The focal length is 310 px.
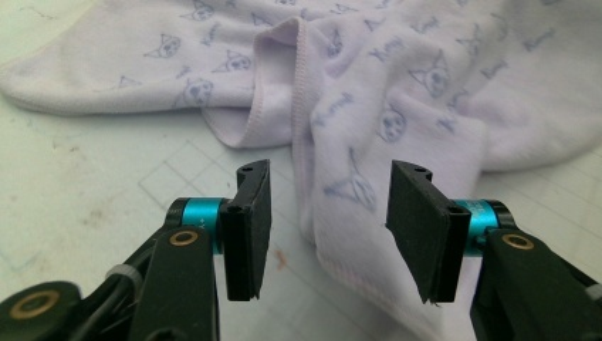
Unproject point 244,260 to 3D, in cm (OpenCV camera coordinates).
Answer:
(-1.4, 2.2, 7.6)

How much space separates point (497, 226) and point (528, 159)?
13.9cm

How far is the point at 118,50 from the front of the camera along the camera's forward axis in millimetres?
246

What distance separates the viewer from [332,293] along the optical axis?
0.494 ft

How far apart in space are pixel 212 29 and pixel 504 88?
0.229 m

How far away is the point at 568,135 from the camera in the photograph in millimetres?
193

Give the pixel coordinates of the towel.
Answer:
(369,142)

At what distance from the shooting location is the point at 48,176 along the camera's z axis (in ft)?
0.608

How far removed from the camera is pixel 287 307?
147 millimetres

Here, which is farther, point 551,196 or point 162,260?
point 551,196

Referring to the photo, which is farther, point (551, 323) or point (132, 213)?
point (132, 213)

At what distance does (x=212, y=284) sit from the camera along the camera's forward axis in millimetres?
57

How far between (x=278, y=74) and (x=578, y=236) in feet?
0.645

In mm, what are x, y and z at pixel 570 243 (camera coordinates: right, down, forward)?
(143, 39, 163)

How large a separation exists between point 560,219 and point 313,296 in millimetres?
144

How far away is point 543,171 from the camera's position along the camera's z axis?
18.6 cm

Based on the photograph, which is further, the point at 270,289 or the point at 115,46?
the point at 115,46

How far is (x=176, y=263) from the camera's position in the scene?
0.202 ft
